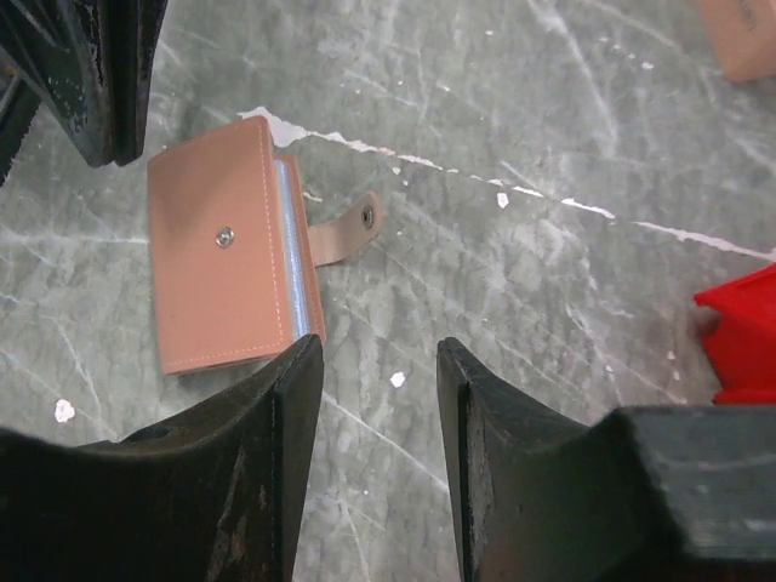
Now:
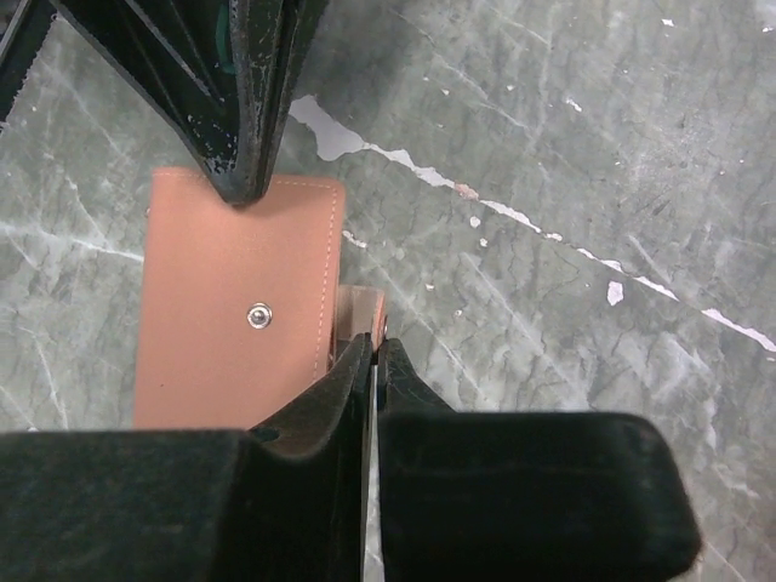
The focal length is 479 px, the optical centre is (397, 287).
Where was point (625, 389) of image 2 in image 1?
[527, 263]
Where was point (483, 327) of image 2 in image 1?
[419, 240]
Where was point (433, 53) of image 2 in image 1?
[344, 69]
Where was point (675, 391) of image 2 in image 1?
[560, 256]
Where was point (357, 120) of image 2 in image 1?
[298, 118]
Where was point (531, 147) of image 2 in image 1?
[423, 117]
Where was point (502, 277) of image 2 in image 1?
[424, 203]
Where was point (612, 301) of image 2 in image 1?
[502, 205]
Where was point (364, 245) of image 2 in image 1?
[320, 200]
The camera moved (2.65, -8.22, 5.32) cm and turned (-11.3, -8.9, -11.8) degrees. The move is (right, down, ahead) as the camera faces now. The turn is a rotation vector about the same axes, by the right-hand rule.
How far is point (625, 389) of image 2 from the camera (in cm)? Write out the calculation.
In image 1: (527, 263)
Lens distortion: small
Corrected for the turn = (527, 263) rotated by (11.3, 8.9, 11.8) degrees = (628, 200)
Shift in y = 200 - 389 = -189 px
Pixels from centre = 200 - 287 = -87 px
Depth = (focal length * move down - pixels from centre * move ahead) / shift = (479 * (-8.22) - (-87) * 5.32) / (-189) = (-3937.38 - (-462.84)) / (-189) = -3474.54 / (-189) = 18.4 cm
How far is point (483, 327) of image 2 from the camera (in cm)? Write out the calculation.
In image 1: (419, 240)
Lens distortion: small
Corrected for the turn = (419, 240) rotated by (11.3, 8.9, 11.8) degrees = (517, 154)
Shift in y = 154 - 327 = -173 px
Pixels from centre = 154 - 287 = -133 px
Depth = (focal length * move down - pixels from centre * move ahead) / shift = (479 * (-8.22) - (-133) * 5.32) / (-173) = (-3937.38 - (-707.56)) / (-173) = -3229.82 / (-173) = 18.7 cm
